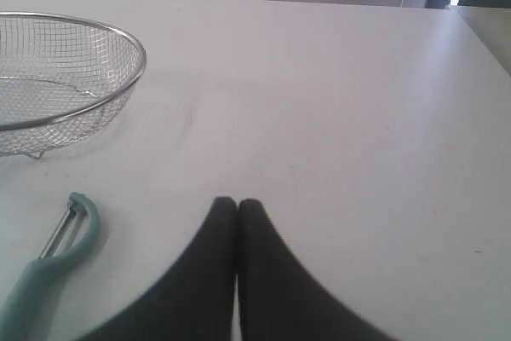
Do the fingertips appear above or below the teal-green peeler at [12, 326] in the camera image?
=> Above.
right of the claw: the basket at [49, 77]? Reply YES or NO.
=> NO.
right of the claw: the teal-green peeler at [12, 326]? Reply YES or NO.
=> NO.
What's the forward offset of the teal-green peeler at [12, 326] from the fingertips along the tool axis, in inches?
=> 2.9 in.
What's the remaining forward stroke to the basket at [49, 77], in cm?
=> 35.4 cm.
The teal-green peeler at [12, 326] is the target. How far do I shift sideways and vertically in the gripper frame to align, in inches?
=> 4.7 in left and 4.3 in down.
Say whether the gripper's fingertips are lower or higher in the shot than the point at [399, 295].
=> Higher.
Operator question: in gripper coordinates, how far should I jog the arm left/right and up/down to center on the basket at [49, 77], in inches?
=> 7.9 in left and 1.8 in down.
